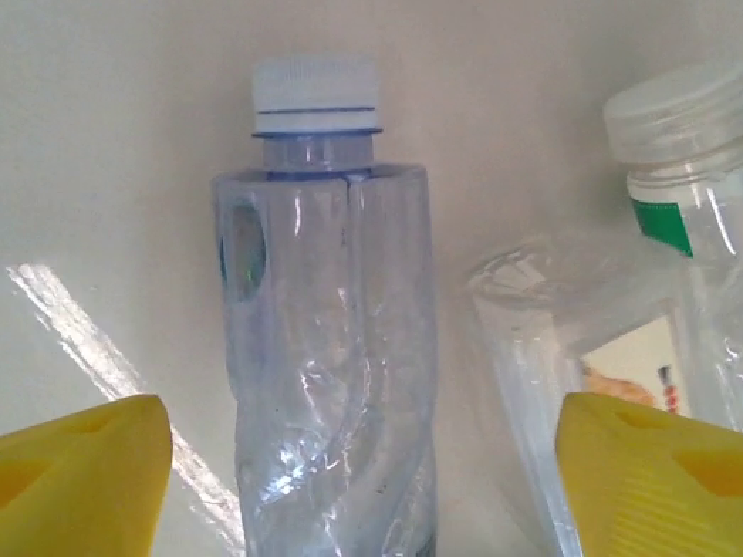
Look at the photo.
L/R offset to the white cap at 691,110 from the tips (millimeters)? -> right: 89 millimeters
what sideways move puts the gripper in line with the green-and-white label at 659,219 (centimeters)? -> right: 8.4 centimeters
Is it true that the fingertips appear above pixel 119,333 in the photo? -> no
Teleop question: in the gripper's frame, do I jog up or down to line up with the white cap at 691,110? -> up
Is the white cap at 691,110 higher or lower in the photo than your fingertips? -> higher
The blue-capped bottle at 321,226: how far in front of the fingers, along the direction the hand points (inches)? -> approximately 1.5 inches
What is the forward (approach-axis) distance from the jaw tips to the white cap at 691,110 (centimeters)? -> approximately 7.8 centimeters
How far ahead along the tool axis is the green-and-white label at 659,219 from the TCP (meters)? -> approximately 0.072 meters
